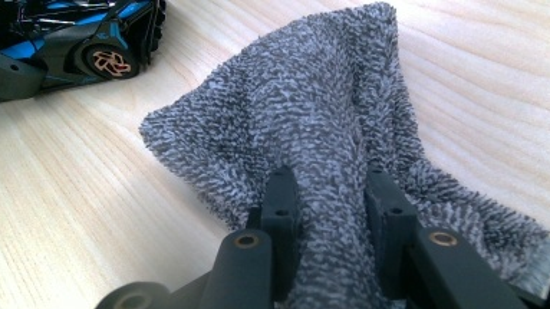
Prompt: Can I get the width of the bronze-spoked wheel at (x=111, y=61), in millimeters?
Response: Roughly 23 millimeters

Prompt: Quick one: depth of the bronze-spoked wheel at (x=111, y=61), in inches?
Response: Roughly 6.0 inches

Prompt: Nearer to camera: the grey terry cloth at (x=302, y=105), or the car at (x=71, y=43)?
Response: The grey terry cloth

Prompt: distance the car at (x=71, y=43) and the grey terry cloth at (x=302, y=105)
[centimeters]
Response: Roughly 12.2 centimeters

